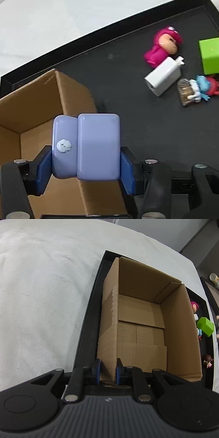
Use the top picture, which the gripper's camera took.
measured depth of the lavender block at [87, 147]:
5 inches
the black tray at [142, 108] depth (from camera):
12 inches
